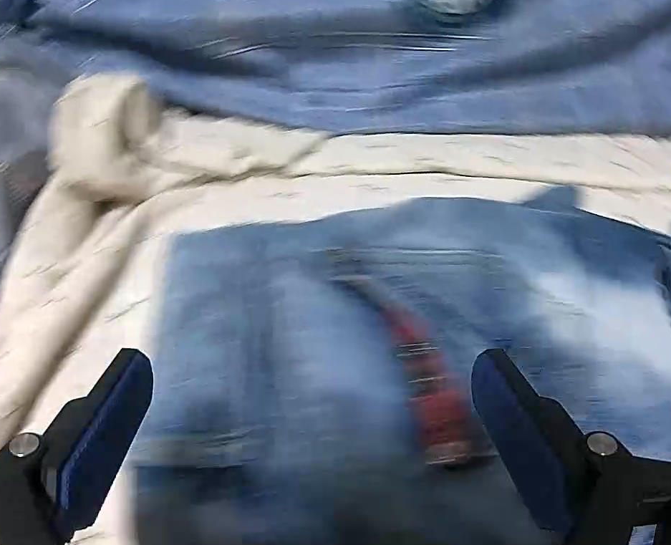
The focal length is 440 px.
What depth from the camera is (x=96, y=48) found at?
1.198 ft

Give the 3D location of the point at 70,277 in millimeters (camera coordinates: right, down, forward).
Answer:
(-169, 6, 246)

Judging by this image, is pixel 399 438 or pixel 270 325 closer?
pixel 399 438

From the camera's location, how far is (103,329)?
0.240m

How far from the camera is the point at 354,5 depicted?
1.220 feet

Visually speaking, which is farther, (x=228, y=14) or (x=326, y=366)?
(x=228, y=14)

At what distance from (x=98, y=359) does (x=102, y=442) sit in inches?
6.63

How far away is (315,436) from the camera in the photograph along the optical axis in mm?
149

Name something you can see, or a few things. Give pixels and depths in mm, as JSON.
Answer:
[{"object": "jeans", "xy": [347, 351], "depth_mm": 178}]

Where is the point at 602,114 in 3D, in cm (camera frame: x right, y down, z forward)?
(31.0, -17.2, 41.3)

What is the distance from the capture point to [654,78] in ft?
1.349

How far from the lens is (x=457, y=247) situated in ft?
0.752

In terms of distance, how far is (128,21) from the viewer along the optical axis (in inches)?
13.57

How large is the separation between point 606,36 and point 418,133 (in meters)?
0.277

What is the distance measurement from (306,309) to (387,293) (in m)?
0.036

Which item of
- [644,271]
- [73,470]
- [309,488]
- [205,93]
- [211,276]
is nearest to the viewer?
[73,470]

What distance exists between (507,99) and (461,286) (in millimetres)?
307

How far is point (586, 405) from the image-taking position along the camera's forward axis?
174 millimetres
